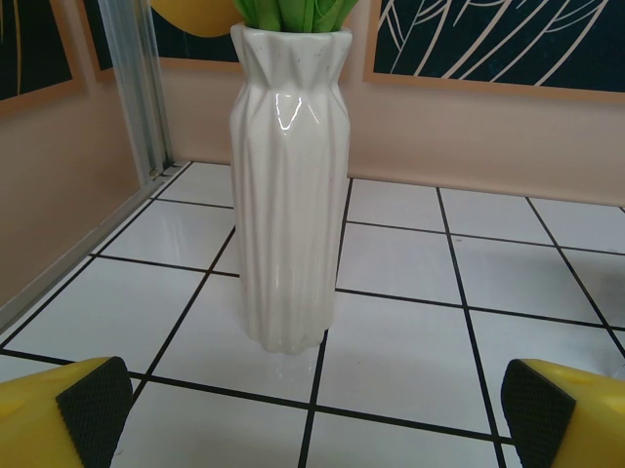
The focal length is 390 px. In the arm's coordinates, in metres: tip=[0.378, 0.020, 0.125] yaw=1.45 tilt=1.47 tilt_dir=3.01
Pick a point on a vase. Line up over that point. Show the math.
Vase: pixel (289, 121)
Spot straight below the gripper: below the image
Error right in the image ≈ -0.012 m
Error up in the image ≈ 0.102 m
Image right, in the arm's axes = (cos(yaw), sin(yaw)) = (cos(1.45), sin(1.45)) = (0.121, 0.993)
Image up, in the arm's axes = (-sin(yaw), cos(yaw)) = (-0.993, 0.121)
Move = error right × image right + error up × image up = -0.012 × (0.121, 0.993) + 0.102 × (-0.993, 0.121) = (-0.103, 0.000) m
New position = tip + move = (0.378, 0.020) + (-0.103, 0.000) = (0.275, 0.020) m
Length of the move = √((-0.103)² + 0.000²) = 0.103 m
Lined up to begin with (within 0.02 m)? 0.103 ≥ 0.02, so no
